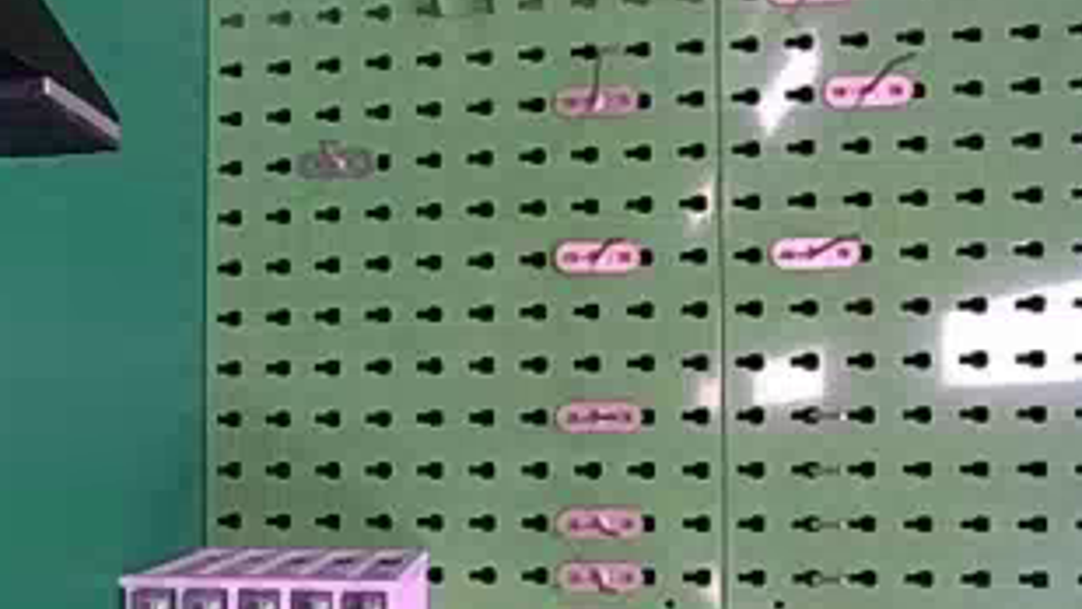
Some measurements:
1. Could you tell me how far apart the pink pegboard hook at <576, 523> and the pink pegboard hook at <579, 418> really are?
99 millimetres
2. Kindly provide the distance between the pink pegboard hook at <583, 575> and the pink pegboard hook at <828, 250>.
377 millimetres
